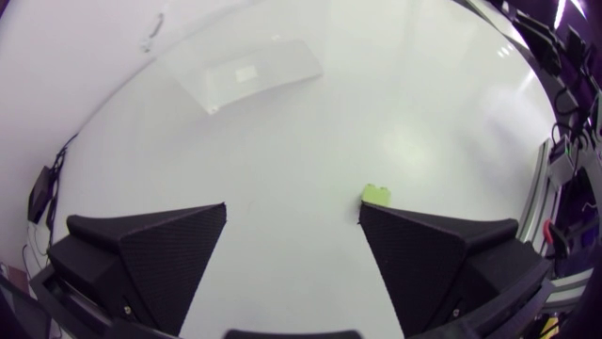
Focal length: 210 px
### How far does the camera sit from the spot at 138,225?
Its depth is about 4.8 centimetres.

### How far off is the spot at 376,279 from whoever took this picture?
Looks like 20.2 centimetres.

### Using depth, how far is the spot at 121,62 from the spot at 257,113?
Estimated: 49.8 centimetres.

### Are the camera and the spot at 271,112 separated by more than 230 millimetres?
Yes.

